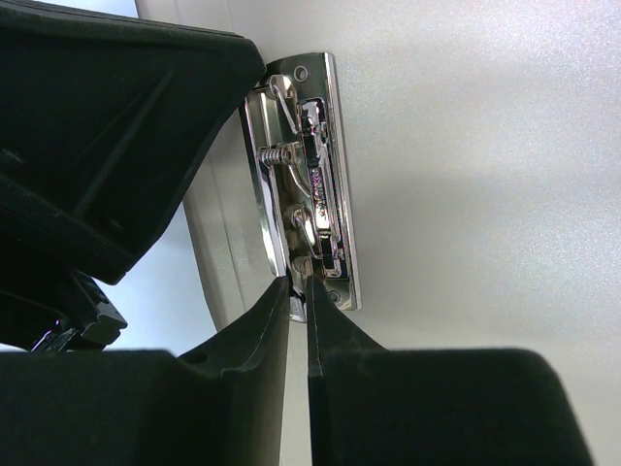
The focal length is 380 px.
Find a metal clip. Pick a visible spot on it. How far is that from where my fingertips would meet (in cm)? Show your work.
Where the fingertips would meet: at (297, 285), depth ≈ 14.9 cm
Metal clip: at (289, 114), depth ≈ 13.8 cm
Forward = object depth − fingertip depth = 13.8 − 14.9 = -1.1 cm
Right of the fingertips ≈ -0.2 cm
Down from the fingertips ≈ -6.4 cm
Straight-line distance = √(forward² + right² + down²) = √((-1.1)² + (-0.2)² + (-6.4)²) = 6.5 cm
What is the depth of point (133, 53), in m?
0.096
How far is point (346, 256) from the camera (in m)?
0.151
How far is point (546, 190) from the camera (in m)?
0.122
